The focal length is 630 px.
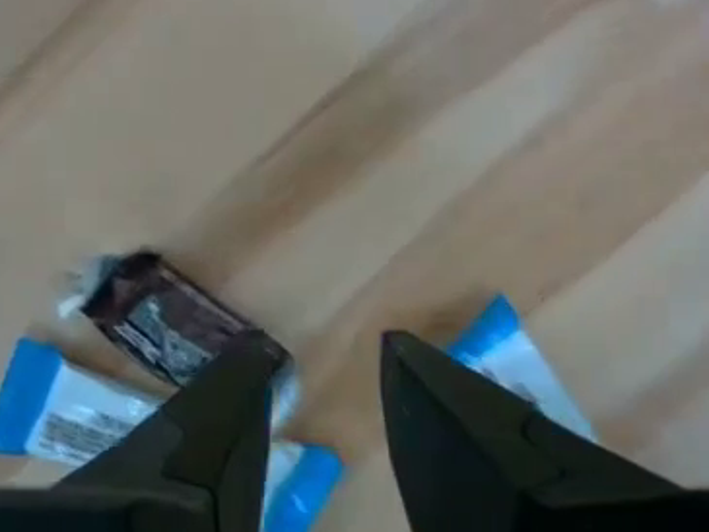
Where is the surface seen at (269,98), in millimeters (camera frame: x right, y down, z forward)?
(-21, -41, 152)

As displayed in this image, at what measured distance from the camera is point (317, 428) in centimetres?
18.4

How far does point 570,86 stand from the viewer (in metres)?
0.167

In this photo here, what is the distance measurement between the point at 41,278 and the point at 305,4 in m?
0.096

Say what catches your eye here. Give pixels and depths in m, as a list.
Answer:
- blue-and-white bar [80,420]: 0.160 m
- dark bar [168,323]: 0.158 m

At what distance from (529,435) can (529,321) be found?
0.118 meters

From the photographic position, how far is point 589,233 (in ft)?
0.595

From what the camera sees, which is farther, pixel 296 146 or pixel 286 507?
pixel 286 507

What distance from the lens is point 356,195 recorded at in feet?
0.539

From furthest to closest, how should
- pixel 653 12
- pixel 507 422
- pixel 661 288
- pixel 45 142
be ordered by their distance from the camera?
1. pixel 661 288
2. pixel 653 12
3. pixel 45 142
4. pixel 507 422

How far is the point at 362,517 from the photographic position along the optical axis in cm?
19.7

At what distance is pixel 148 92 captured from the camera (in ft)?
0.477

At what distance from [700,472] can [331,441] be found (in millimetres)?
120

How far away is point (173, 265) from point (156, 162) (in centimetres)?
2.7

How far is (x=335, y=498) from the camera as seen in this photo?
0.633ft

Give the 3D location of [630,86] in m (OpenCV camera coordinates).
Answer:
(0.070, -0.046, 0.170)

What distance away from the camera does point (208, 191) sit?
15.6 centimetres

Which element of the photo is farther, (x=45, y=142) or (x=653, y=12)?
(x=653, y=12)
